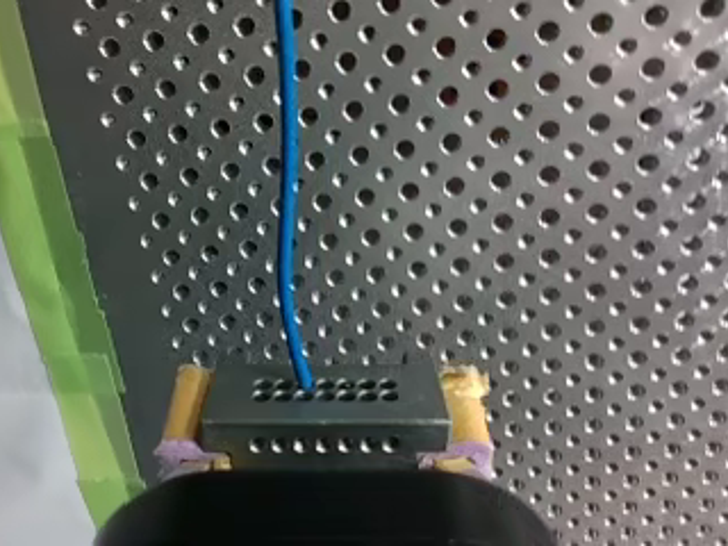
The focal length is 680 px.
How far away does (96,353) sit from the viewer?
365 mm

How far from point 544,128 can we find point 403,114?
60 mm

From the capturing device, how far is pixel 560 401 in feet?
1.18

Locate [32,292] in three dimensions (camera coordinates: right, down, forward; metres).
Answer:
(-0.174, 0.010, 0.350)

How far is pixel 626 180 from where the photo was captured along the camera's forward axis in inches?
12.03

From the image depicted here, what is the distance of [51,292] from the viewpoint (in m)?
0.35

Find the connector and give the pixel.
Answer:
[328,419]

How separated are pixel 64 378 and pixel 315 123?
0.675 feet

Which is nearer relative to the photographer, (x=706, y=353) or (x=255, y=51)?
(x=255, y=51)

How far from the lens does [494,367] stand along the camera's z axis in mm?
353

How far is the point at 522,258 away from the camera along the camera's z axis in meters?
0.33

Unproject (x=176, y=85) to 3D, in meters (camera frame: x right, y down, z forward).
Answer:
(-0.082, -0.082, 0.297)

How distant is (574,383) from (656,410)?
0.144 feet

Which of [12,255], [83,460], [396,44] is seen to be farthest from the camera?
[83,460]

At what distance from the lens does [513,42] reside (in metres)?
0.28

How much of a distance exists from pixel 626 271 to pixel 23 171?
0.29 meters

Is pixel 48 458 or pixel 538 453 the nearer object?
pixel 538 453

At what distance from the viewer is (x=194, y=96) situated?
0.30m
